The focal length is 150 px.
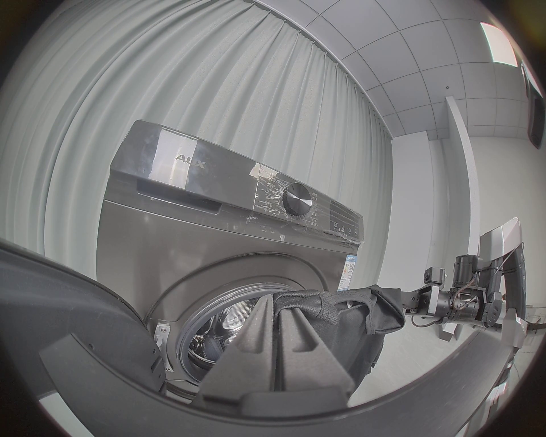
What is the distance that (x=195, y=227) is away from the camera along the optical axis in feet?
0.633

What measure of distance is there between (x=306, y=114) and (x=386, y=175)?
175.7 cm

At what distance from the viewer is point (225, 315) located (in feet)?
1.683

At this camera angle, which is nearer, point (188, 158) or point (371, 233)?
point (188, 158)

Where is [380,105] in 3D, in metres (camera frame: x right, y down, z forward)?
(1.775, -1.853, 1.721)

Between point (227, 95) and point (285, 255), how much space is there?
912 millimetres

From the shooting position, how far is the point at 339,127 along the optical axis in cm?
124.5

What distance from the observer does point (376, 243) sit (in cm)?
177.5

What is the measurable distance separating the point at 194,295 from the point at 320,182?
43.21 inches

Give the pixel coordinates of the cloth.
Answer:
[353,318]

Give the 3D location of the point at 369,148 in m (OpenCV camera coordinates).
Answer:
(1.268, -0.910, 1.604)

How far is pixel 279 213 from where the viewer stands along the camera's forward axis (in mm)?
250

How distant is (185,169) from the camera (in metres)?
0.177

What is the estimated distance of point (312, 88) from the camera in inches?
41.98

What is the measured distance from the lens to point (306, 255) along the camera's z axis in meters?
0.301

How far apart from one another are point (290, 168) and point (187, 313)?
0.926m

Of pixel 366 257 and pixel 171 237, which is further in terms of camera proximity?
pixel 366 257

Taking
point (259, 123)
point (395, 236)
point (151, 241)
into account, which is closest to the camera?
point (151, 241)
